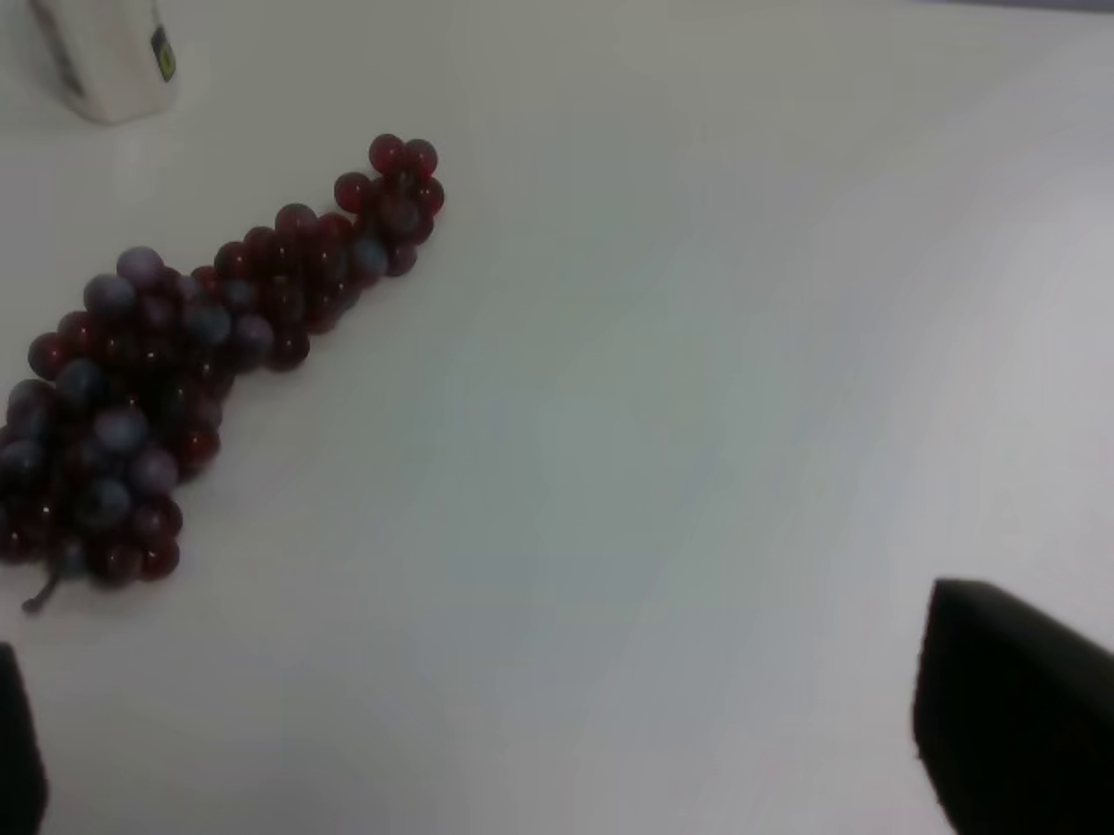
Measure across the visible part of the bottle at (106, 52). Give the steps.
Physical span ≈ 5.4 cm
Edges: (58, 67), (168, 33)
Apparent span = sqrt((168 - 58)^2 + (67 - 33)^2) = 115 px
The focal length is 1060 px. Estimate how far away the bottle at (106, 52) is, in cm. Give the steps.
Depth = focal length * physical span / apparent span = 1060 * 5.4 / 115 = 49.8 cm
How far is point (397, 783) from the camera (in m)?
0.35
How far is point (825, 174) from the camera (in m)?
0.53
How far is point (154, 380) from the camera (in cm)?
39.8
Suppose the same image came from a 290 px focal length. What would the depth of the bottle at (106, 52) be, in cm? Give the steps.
Depth = focal length * physical span / apparent span = 290 * 5.4 / 115 = 13.6 cm
